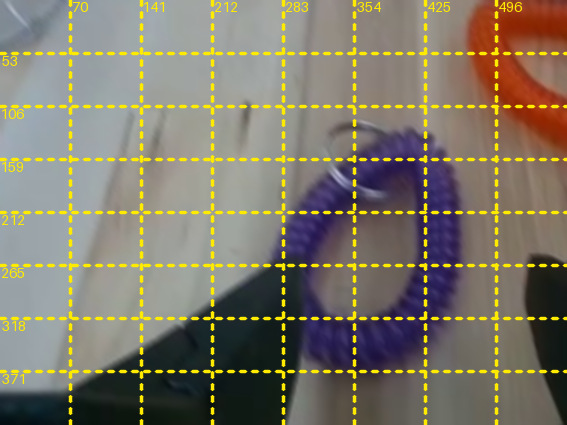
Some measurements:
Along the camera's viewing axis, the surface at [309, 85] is 0.168 m out.
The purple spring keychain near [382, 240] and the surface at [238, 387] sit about 0.074 m from each other.
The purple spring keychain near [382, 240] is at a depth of 0.137 m.
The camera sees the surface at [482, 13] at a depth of 0.152 m.
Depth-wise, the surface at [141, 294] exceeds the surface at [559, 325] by 0.063 m.
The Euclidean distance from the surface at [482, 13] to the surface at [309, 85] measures 0.055 m.
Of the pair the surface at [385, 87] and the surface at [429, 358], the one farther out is the surface at [385, 87].
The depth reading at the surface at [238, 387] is 0.071 m.
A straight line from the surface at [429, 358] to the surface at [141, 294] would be 0.074 m long.
